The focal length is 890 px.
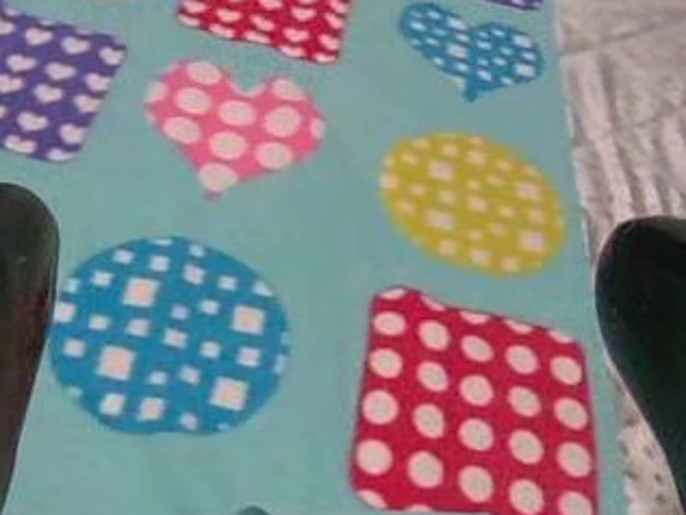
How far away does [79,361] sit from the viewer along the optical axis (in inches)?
17.88

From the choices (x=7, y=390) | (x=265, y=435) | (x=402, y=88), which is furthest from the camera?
(x=402, y=88)

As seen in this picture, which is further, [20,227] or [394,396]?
[394,396]

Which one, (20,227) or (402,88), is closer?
(20,227)

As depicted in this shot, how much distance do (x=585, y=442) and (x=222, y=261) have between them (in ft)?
0.743

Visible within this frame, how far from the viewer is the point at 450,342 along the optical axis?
52.9 centimetres

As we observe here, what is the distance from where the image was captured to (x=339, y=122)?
2.075 feet

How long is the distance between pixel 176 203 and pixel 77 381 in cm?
14.1

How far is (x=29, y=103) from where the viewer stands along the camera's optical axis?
565 millimetres

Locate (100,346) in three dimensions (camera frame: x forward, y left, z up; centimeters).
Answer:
(46.3, 12.7, -4.7)

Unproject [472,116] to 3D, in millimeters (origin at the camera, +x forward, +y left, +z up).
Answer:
(678, -98, 108)

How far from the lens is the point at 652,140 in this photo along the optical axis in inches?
28.42

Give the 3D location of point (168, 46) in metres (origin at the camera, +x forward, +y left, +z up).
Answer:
(0.640, 0.129, 0.155)

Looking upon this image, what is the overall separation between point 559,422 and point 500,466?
0.050m

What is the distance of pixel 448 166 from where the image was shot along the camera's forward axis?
2.075ft

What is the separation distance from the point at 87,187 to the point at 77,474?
18.9cm

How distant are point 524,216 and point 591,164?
0.098 m

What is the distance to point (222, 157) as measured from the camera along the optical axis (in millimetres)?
581

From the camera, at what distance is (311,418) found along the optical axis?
0.471 metres

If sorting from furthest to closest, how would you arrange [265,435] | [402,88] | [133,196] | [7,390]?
1. [402,88]
2. [133,196]
3. [265,435]
4. [7,390]

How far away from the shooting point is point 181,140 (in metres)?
0.580

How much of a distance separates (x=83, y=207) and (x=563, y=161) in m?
0.354
